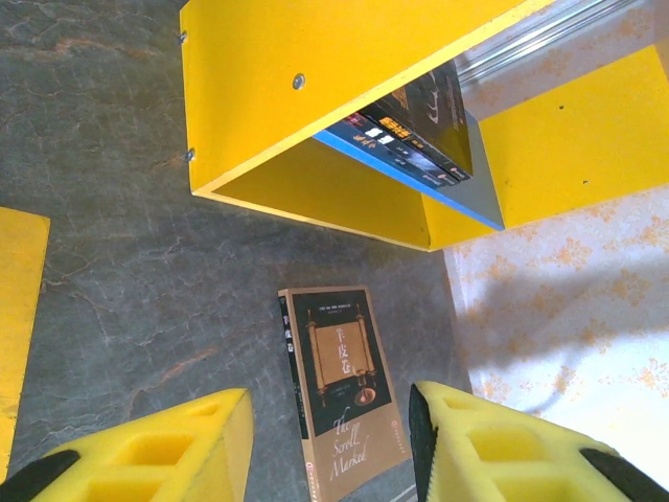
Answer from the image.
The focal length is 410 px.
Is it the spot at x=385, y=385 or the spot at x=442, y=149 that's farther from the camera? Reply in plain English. The spot at x=385, y=385.
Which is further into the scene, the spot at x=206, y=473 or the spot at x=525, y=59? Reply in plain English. Farther: the spot at x=525, y=59
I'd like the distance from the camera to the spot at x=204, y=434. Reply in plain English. Looks like 6.9 cm.
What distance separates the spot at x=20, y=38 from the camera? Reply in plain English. Roughly 28.4 cm from the viewpoint.
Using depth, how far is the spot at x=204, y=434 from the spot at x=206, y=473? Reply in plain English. 0.9 cm or so.
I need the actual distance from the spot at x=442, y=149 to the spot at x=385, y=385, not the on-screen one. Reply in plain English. Roughly 28.5 cm in a straight line.
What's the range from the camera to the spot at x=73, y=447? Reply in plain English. I'd estimate 6.6 cm.
